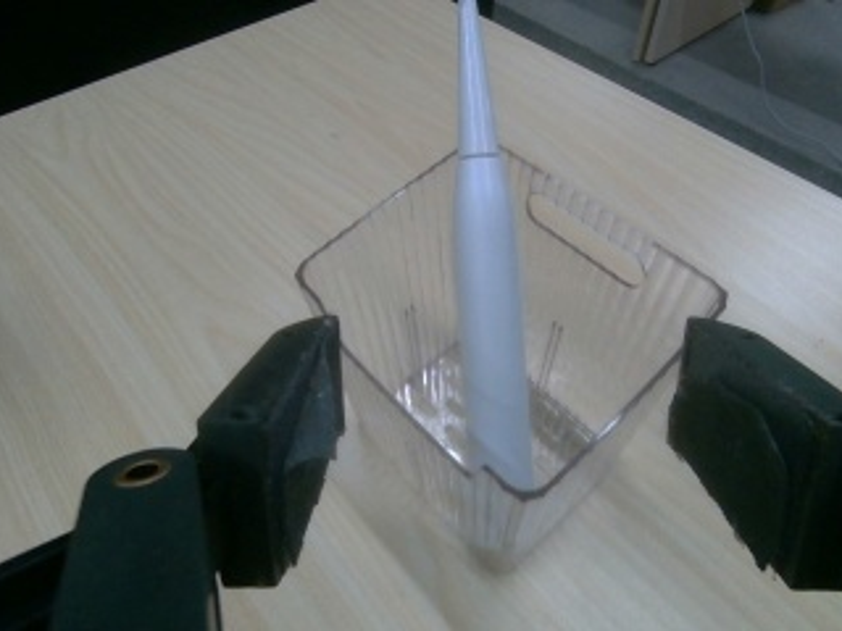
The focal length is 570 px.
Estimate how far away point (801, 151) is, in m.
1.330
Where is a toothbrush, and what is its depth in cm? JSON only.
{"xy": [488, 256], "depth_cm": 20.2}
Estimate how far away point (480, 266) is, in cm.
20.2
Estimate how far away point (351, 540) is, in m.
0.237
